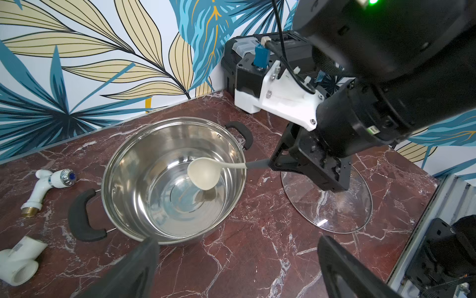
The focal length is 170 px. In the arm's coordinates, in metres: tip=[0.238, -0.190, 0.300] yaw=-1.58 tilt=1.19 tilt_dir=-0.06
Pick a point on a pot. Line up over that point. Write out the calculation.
Pot: pixel (154, 203)
Going straight down, the gripper lands at: (219, 285)
Error right in the picture: about -0.159 m
Error up in the picture: about 0.142 m
Picture right, in the arm's axes = (cos(yaw), sin(yaw)) = (cos(-1.58), sin(-1.58)) = (-0.009, -1.000)
Picture up, in the arm's axes = (-sin(yaw), cos(yaw)) = (1.000, -0.009)
Move = error right * picture right + error up * picture up = -0.159 * (-0.009, -1.000) + 0.142 * (1.000, -0.009) = (0.143, 0.158) m
Goal = tip + move = (0.238, -0.190) + (0.143, 0.158) = (0.381, -0.032) m
Distance to move = sqrt(0.143^2 + 0.158^2) = 0.213 m
Lined up to begin with (within 0.02 m)? 0.213 >= 0.02, so no
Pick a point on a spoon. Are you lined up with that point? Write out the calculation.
Spoon: pixel (204, 170)
Going straight down, the gripper lands at: (219, 285)
Error right in the picture: about -0.050 m
Error up in the picture: about 0.192 m
Picture right, in the arm's axes = (cos(yaw), sin(yaw)) = (cos(-1.58), sin(-1.58)) = (-0.009, -1.000)
Picture up, in the arm's axes = (-sin(yaw), cos(yaw)) = (1.000, -0.009)
Move = error right * picture right + error up * picture up = -0.050 * (-0.009, -1.000) + 0.192 * (1.000, -0.009) = (0.192, 0.048) m
Goal = tip + move = (0.238, -0.190) + (0.192, 0.048) = (0.430, -0.142) m
Distance to move = sqrt(0.192^2 + 0.048^2) = 0.198 m
Lined up (within 0.02 m)? 0.198 >= 0.02, so no
